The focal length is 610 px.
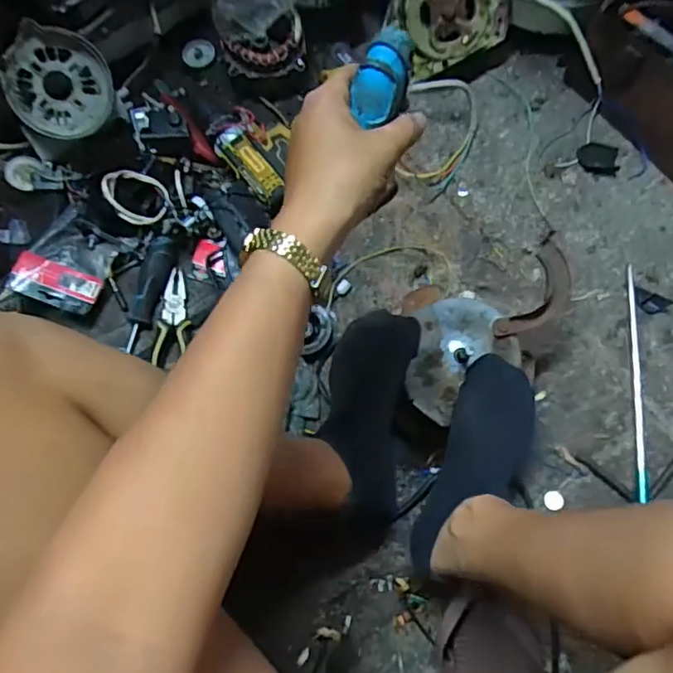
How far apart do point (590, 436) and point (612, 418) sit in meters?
0.035

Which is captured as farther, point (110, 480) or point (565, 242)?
point (565, 242)

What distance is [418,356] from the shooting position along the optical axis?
0.658 metres

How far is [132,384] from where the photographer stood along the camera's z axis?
0.348 meters

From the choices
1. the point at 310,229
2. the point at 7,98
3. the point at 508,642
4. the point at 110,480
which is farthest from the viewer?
the point at 7,98

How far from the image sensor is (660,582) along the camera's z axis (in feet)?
0.981

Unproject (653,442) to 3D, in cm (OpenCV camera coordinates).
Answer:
(37.0, 12.3, 70.9)

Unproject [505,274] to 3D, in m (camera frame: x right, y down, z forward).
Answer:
(0.214, -0.078, 0.769)

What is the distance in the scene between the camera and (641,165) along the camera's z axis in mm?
803

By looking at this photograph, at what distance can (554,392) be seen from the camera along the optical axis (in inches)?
28.97

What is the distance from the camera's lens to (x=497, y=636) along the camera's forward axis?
2.078 feet

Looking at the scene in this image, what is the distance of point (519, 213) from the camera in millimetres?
789

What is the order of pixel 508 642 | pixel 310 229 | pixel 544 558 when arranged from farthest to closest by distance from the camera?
pixel 508 642 > pixel 544 558 > pixel 310 229

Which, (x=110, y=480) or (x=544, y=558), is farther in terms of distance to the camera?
(x=544, y=558)

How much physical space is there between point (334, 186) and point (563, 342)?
1.658 ft

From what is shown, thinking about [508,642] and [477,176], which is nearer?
[508,642]

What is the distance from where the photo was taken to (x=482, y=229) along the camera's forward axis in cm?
78.9

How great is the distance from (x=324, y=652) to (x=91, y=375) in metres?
0.469

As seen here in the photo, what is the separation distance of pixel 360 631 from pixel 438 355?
31.3 centimetres

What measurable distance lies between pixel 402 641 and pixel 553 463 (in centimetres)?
26.1

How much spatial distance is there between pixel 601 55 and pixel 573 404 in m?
0.439

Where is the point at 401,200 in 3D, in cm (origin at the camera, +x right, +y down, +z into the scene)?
(8.6, -17.9, 80.2)

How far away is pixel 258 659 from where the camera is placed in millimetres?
403
